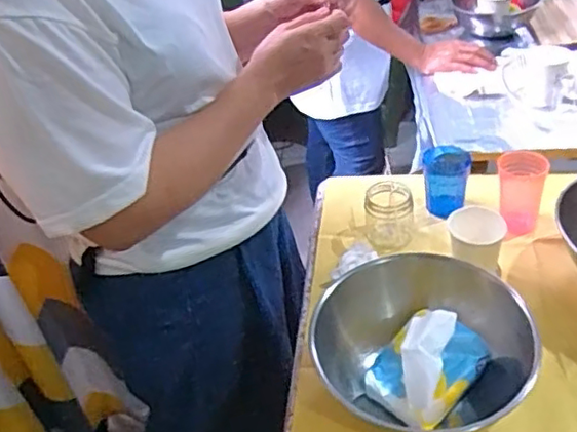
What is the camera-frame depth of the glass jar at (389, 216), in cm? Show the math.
Edges: (387, 178), (391, 253)
True span across the view ≈ 11.1 cm
Apparent span = √((391 - 387)² + (253 - 178)²) = 75 px
Focal length ≈ 630 px
Depth = focal length × true span / apparent span = 630 × 11.1 / 75 = 93.2 cm
